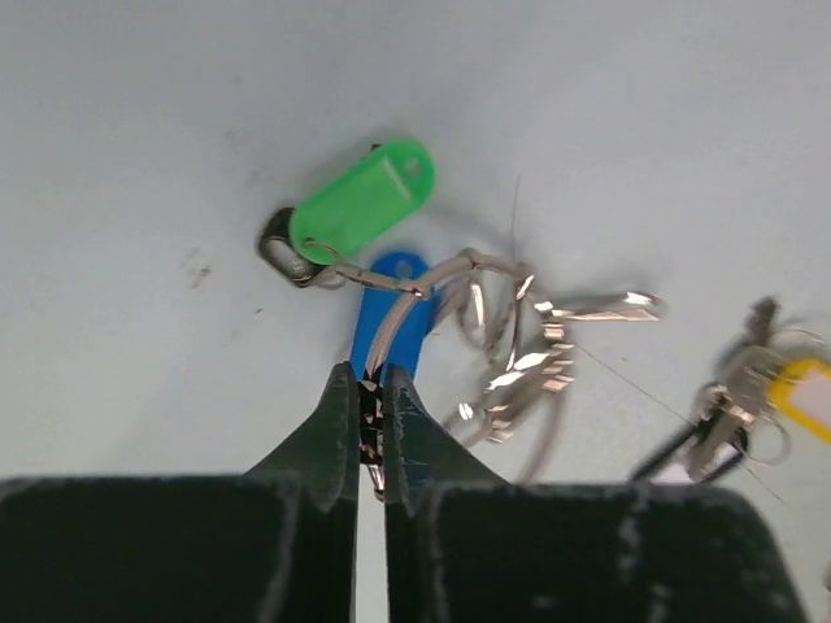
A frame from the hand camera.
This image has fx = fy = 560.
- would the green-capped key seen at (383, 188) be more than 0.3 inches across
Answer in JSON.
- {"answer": true}
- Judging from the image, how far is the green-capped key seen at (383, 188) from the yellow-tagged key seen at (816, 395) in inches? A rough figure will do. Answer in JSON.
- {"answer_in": 7}
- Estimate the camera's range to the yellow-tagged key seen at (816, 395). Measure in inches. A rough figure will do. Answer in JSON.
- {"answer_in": 8}
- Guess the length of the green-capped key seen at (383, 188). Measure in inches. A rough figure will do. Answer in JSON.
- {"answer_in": 2}
